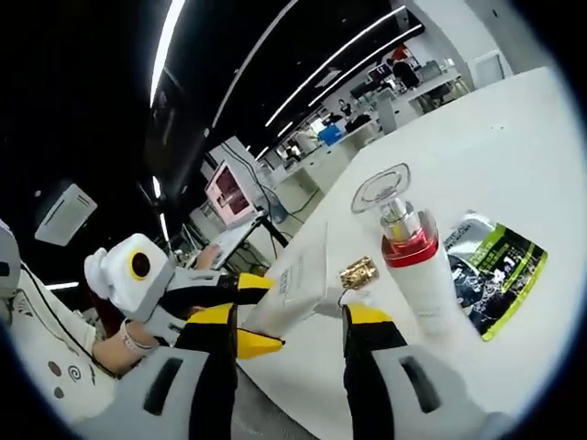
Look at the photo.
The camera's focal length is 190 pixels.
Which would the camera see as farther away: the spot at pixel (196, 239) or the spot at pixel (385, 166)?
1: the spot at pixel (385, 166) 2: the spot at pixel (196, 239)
2: the spot at pixel (196, 239)
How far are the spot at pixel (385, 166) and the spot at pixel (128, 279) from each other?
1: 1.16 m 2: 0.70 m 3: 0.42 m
2: 0.70 m
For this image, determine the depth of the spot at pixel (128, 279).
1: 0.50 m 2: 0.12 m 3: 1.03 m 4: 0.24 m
2: 0.12 m
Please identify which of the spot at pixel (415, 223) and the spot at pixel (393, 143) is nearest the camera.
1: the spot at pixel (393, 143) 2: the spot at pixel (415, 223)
2: the spot at pixel (415, 223)
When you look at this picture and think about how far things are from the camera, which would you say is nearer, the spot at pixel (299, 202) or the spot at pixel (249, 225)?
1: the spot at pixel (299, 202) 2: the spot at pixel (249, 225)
2: the spot at pixel (249, 225)
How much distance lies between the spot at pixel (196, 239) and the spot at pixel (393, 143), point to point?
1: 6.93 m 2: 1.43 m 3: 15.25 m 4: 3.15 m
2: 1.43 m
